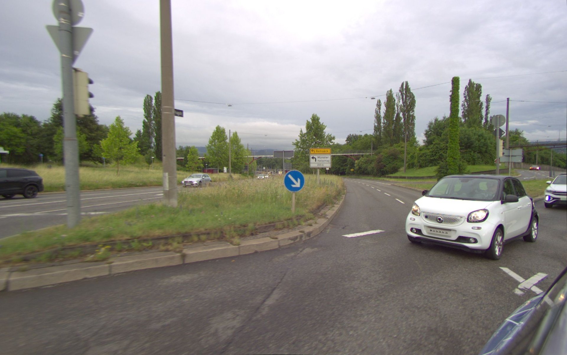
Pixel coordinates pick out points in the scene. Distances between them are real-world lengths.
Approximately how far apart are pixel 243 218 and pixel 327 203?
22.4 ft

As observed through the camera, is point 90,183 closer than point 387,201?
No

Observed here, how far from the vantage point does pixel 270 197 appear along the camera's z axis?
998 cm

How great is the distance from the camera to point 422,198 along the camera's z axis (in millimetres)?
6407

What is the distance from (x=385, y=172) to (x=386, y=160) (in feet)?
11.7

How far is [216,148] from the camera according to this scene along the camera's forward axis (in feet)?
217

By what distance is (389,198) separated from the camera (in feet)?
61.0

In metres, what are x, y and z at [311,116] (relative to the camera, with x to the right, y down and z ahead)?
(5.20, -9.11, 48.00)

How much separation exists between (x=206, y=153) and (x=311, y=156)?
5387cm

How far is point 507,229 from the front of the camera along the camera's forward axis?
5.51m

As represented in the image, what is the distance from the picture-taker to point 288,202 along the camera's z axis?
379 inches

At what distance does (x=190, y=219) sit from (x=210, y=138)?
2549 inches

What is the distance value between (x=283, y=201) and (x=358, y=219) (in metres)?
2.47

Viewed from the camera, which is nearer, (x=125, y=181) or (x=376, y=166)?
(x=125, y=181)

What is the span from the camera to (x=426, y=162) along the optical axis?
56424mm

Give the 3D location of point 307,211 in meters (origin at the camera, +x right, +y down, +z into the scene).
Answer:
(0.83, 1.07, 8.78)

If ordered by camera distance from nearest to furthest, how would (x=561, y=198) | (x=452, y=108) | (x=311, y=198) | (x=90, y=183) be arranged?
(x=311, y=198) < (x=561, y=198) < (x=90, y=183) < (x=452, y=108)

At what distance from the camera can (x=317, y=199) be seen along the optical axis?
423 inches

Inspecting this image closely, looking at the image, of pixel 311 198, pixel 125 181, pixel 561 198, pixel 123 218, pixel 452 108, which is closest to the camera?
pixel 123 218

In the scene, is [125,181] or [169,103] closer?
[169,103]

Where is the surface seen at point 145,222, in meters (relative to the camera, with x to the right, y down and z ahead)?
(-2.60, 0.90, 5.68)

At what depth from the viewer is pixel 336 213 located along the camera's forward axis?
1061 centimetres

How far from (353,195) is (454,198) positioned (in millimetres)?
14349
